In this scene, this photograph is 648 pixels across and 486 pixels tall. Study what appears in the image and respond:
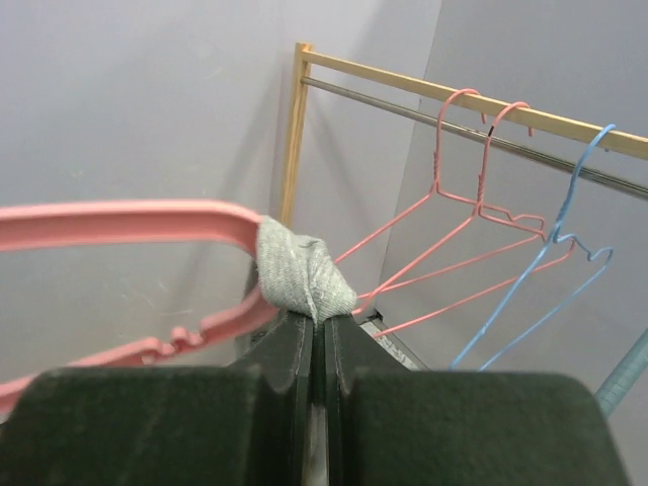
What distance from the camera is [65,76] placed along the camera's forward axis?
463mm

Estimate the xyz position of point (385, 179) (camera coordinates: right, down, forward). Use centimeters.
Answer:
(12.4, -13.8, 81.3)

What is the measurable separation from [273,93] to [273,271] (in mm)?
541

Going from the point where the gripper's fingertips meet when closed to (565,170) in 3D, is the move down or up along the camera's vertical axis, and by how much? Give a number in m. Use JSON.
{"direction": "up", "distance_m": 0.082}

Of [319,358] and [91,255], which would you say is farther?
[91,255]

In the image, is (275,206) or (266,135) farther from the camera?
(275,206)

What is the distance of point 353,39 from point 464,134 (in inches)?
13.09

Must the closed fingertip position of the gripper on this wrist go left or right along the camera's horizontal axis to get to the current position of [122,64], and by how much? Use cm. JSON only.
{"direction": "left", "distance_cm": 24.8}

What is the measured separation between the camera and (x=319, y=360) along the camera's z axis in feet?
0.321

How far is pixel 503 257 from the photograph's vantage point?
0.683 m

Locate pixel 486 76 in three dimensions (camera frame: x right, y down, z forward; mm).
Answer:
(262, -276, 637)

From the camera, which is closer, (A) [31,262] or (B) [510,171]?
(A) [31,262]

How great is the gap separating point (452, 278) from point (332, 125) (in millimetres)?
377

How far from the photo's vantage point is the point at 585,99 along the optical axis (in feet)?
1.729

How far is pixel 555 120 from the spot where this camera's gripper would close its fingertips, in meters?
0.277

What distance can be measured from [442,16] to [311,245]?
2.316ft

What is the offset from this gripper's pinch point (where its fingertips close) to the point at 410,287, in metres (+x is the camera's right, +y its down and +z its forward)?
(0.195, 0.069, 0.743)

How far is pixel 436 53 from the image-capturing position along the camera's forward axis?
0.704m

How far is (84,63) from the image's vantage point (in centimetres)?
46.5

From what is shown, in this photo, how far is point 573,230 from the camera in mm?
582

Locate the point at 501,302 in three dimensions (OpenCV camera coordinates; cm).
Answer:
(31.2, 9.6, 69.6)

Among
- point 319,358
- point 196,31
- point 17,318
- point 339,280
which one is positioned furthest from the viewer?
point 17,318

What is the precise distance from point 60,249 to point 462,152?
2.160 feet

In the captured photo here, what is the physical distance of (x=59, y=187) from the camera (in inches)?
20.34

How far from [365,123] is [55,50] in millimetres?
464

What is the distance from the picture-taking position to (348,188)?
0.773 m

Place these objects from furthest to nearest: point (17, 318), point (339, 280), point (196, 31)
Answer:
1. point (17, 318)
2. point (196, 31)
3. point (339, 280)
